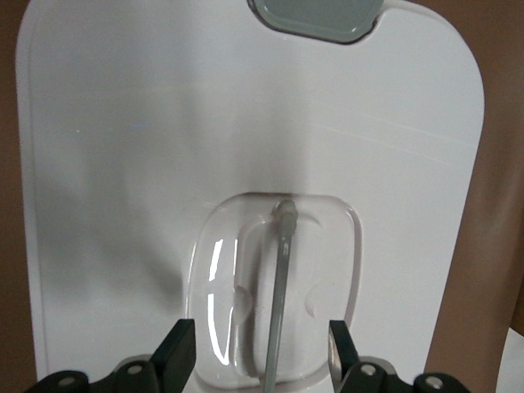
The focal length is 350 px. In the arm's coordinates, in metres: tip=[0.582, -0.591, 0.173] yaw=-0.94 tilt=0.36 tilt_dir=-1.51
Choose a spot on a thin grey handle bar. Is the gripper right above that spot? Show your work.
Thin grey handle bar: at (282, 293)
Going straight down, the gripper lands at: (249, 319)
Error right in the image ~ 0.017 m
Error up in the image ~ 0.018 m
Image right, in the arm's axes = (cos(yaw), sin(yaw)) = (cos(-0.94), sin(-0.94)) = (0.590, -0.808)
Image up, in the arm's axes = (-sin(yaw), cos(yaw)) = (0.808, 0.590)
Move = error right * image right + error up * image up = 0.017 * (0.590, -0.808) + 0.018 * (0.808, 0.590) = (0.025, -0.003) m
Target = tip + move = (0.582, -0.591) + (0.025, -0.003) = (0.607, -0.594) m
Distance to move = sqrt(0.025**2 + (-0.003)**2) = 0.025 m
Lined up (within 0.02 m)? 0.025 >= 0.02, so no
